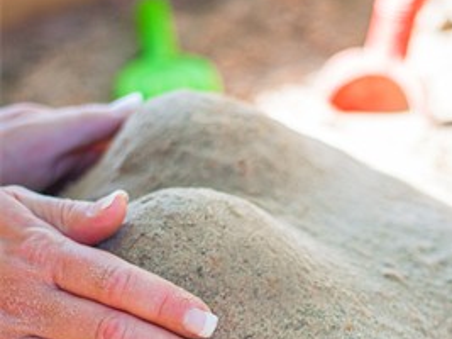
1. If I'm looking through this camera, how far away is pixel (346, 188)?
87.1 cm.
2. Does the gap between the lens and the green toy handle at (156, 26) exceed 55 cm? Write 1 for yes and 0 for no.
1
3. Say which is more distant from the camera: pixel (413, 309) or the green plastic toy at (163, 56).
The green plastic toy at (163, 56).
4. Based on this photo, what's the distance between pixel (346, 188) and the green toy handle at (156, 26)?
47.4 cm.
5. Could you tell me how far apart the green plastic toy at (163, 56) and pixel (413, 309) really are?
55.7 cm.
6. In this image, is pixel (322, 182) over 200 cm away from the camera? Write 1 for yes and 0 for no.
0
